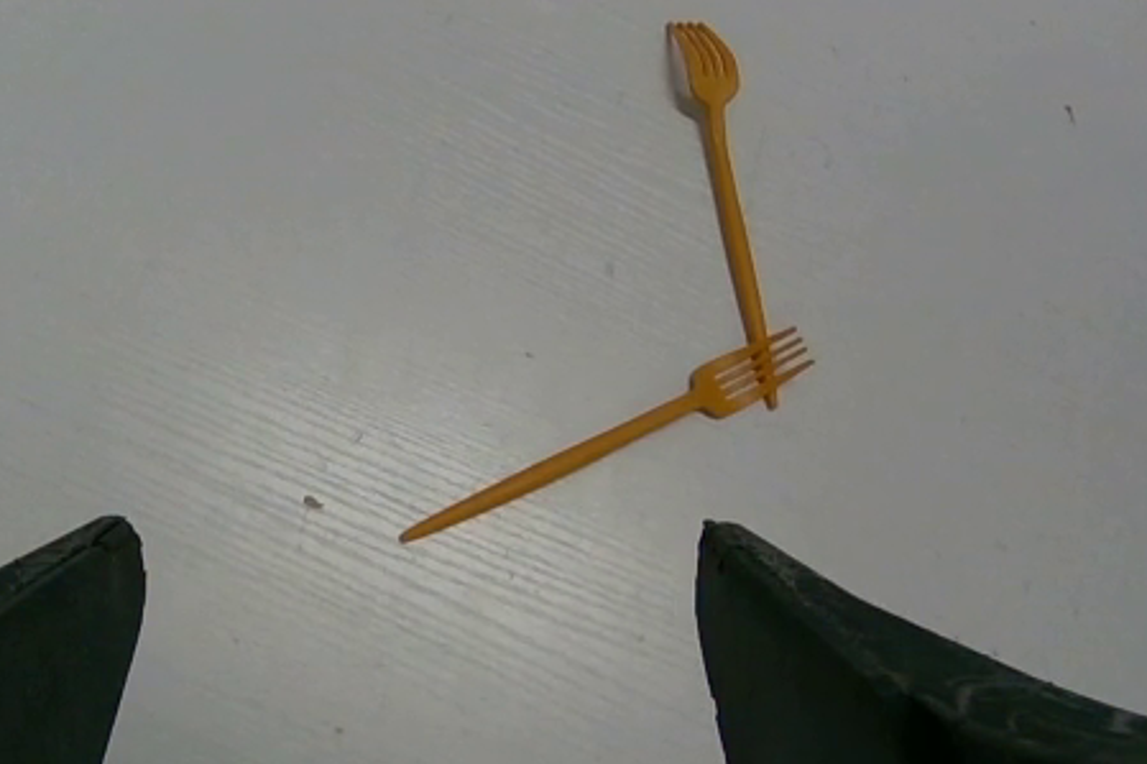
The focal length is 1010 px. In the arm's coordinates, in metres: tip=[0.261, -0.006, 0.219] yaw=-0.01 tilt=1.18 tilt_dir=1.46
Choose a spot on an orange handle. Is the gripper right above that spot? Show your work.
Orange handle: at (655, 420)
Where the gripper would land: (293, 647)
Gap right in the picture: about 0.134 m
Gap up in the picture: about 0.089 m
Picture right, in the arm's axes = (cos(yaw), sin(yaw)) = (cos(-0.01), sin(-0.01)) = (1.000, -0.010)
Picture up, in the arm's axes = (-sin(yaw), cos(yaw)) = (0.010, 1.000)
Move = gap right * picture right + gap up * picture up = 0.134 * (1.000, -0.010) + 0.089 * (0.010, 1.000) = (0.135, 0.088) m
Target = tip + move = (0.261, -0.006) + (0.135, 0.088) = (0.396, 0.082) m
Distance to move = sqrt(0.135^2 + 0.088^2) = 0.161 m
Lined up (within 0.02 m)? 0.161 >= 0.02, so no
